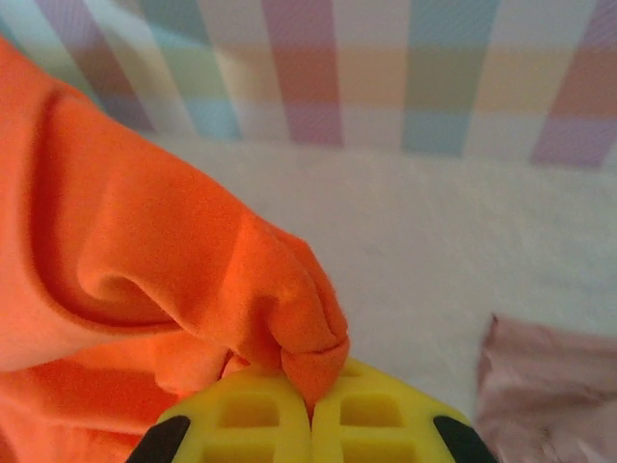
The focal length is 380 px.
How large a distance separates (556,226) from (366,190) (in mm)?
241

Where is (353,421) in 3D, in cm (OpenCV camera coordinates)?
(0.9, 3.6, 7.1)

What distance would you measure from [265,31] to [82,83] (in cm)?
37.1

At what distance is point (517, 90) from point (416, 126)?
12.8 centimetres

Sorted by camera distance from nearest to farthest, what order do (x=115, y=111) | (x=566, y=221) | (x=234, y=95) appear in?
(x=566, y=221) < (x=234, y=95) < (x=115, y=111)

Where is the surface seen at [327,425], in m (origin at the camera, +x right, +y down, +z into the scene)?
(0.004, 0.031, 0.060)

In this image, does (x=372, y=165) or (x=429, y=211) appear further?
(x=372, y=165)

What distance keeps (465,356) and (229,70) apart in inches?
18.77

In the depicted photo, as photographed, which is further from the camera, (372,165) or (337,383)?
(372,165)

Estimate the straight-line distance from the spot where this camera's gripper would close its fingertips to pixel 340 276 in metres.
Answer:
0.377

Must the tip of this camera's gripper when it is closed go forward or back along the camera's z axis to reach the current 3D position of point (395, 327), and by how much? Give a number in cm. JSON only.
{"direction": "forward", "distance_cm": 32.7}

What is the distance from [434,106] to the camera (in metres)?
0.498

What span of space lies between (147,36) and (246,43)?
0.500ft

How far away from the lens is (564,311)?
0.403m

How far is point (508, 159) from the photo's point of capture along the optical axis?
20.90 inches

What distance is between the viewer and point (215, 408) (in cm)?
6.6

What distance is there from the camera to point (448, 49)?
0.435 metres

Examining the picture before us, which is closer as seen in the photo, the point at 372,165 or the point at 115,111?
the point at 372,165

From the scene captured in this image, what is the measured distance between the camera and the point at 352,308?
1.448 ft

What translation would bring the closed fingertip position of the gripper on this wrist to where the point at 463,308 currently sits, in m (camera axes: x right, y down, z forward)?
(0.176, 0.049, 0.329)

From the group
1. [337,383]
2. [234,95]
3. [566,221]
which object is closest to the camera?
[337,383]

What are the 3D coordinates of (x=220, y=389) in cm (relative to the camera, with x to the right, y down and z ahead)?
(-1.6, 3.0, 7.2)

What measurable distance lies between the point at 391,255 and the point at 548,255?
181 millimetres

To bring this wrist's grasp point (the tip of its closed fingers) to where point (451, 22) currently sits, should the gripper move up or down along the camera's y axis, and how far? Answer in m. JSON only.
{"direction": "up", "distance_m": 0.265}

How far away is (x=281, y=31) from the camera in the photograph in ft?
1.552

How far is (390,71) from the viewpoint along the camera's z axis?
1.562ft

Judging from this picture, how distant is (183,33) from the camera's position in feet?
1.681
